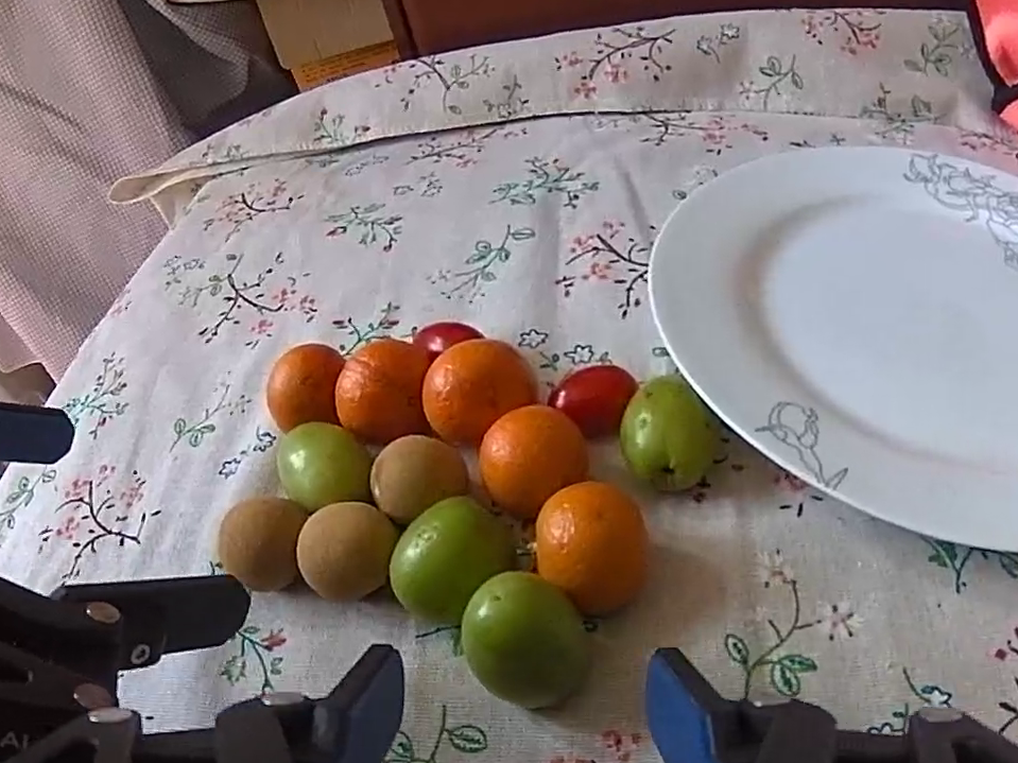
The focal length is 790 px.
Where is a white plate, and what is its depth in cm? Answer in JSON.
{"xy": [930, 336], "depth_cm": 23.0}
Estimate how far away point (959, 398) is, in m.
0.211
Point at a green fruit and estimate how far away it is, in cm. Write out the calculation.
Pixel: (522, 634)
Endpoints: (478, 678), (571, 604)
Size in the image = √((571 − 478)² + (678 − 604)²) = 119 px
Real size ≈ 2.7 cm
Depth = focal length × real size ÷ size in the image = 790 × 2.7 ÷ 119 = 17.9 cm
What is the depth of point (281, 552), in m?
0.214
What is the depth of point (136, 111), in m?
0.502
